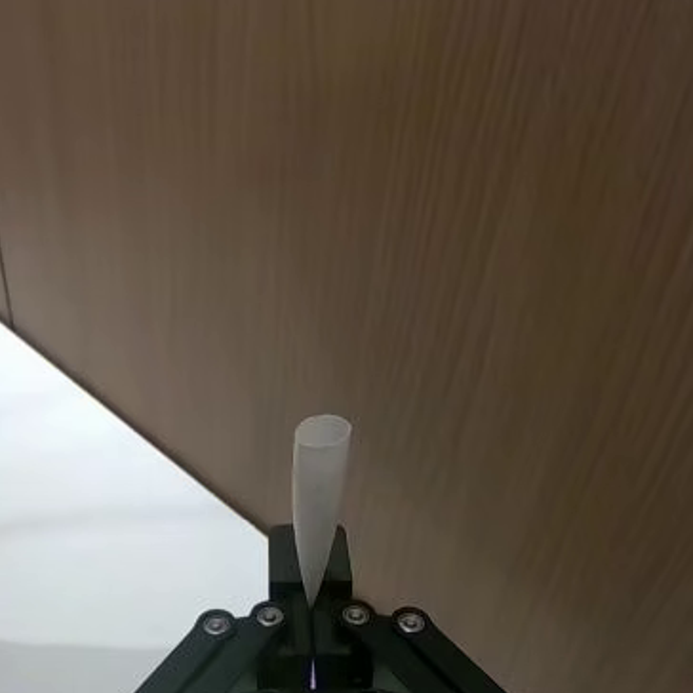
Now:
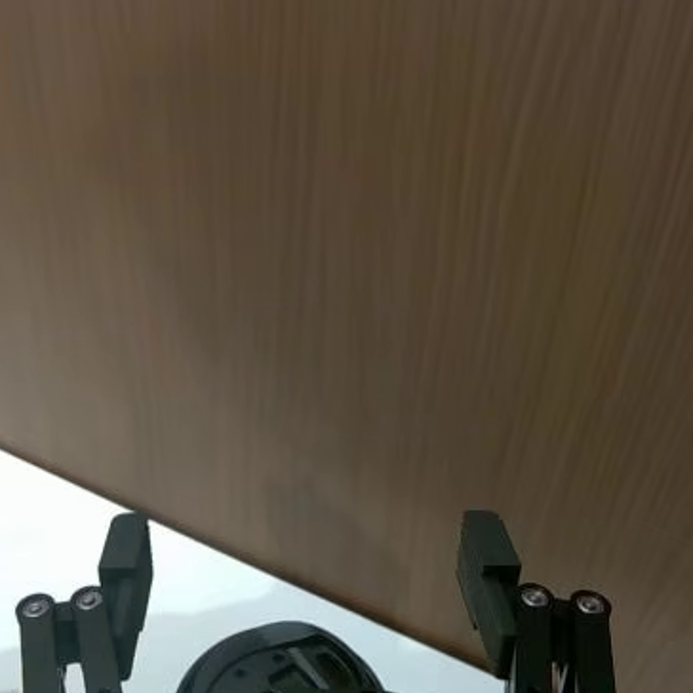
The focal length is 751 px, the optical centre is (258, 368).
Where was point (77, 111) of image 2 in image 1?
[250, 120]
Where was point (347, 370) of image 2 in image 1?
[489, 448]
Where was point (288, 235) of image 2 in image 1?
[453, 297]
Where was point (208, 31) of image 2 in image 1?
[406, 67]
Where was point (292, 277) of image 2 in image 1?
[448, 340]
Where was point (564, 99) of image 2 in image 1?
out of view
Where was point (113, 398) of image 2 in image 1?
[239, 405]
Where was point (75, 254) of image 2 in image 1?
[225, 260]
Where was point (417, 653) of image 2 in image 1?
out of view
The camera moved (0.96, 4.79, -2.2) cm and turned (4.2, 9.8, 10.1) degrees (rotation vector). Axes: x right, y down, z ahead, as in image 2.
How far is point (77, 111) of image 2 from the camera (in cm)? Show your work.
In image 1: (250, 120)
Lens distortion: small
Corrected for the turn = (250, 120) rotated by (-4.2, -9.8, -10.1) degrees = (83, 192)
Shift in y = 192 - 111 = 81 px
Pixels from centre = 192 - 368 = -176 px
Depth = (focal length * move down - pixels from centre * move ahead) / shift = (751 * 4.79 - (-176) * (-2.2)) / 81 = (3597.29 - 387.2) / 81 = 3210.09 / 81 = 39.6 cm
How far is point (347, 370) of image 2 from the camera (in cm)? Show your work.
In image 1: (489, 448)
Lens distortion: small
Corrected for the turn = (489, 448) rotated by (-4.2, -9.8, -10.1) degrees = (371, 470)
Shift in y = 470 - 370 = 100 px
Pixels from centre = 470 - 368 = 102 px
Depth = (focal length * move down - pixels from centre * move ahead) / shift = (751 * 4.79 - 102 * (-2.2)) / 100 = (3597.29 - (-224.4)) / 100 = 3821.69 / 100 = 38.2 cm
